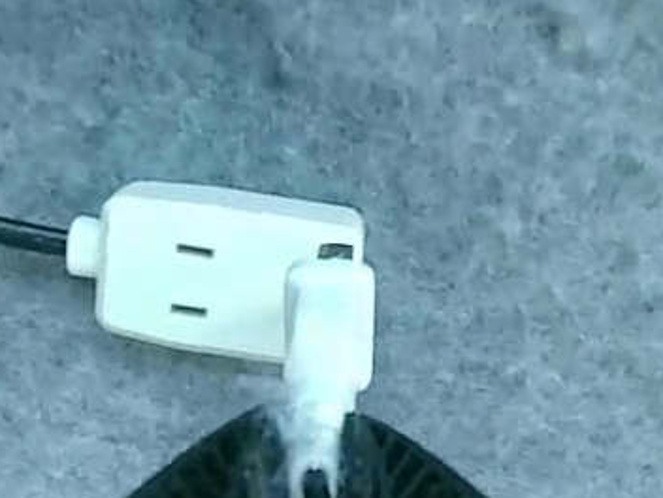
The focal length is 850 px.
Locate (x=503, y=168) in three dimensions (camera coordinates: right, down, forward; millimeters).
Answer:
(35, -16, 169)

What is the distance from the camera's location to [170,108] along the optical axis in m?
0.170

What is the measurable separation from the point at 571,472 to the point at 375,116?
0.308ft

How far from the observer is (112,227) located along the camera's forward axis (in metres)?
0.161

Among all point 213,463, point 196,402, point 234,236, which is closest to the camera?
point 213,463

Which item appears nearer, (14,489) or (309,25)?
(309,25)

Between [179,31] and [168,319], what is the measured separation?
0.180 ft

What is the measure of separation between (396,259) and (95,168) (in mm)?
64

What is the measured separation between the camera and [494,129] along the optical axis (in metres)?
0.167

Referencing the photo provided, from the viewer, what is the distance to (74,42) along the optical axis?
0.167 m

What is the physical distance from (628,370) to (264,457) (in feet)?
0.323

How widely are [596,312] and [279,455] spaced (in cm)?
8.7

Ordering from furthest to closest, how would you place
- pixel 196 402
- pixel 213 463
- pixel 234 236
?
pixel 196 402 > pixel 234 236 > pixel 213 463

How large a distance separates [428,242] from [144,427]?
0.077 metres

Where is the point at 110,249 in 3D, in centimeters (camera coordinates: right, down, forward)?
(-4.1, 0.0, 16.2)

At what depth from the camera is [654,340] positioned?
18.0 centimetres

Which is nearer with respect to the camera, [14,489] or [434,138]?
[434,138]

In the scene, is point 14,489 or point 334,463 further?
point 14,489

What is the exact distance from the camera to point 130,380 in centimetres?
19.0

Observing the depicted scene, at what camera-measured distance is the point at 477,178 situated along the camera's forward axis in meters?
0.170

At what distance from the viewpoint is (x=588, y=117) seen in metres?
0.165

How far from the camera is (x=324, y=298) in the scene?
5.17 inches

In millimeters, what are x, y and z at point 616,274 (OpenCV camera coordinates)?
(60, 5, 176)
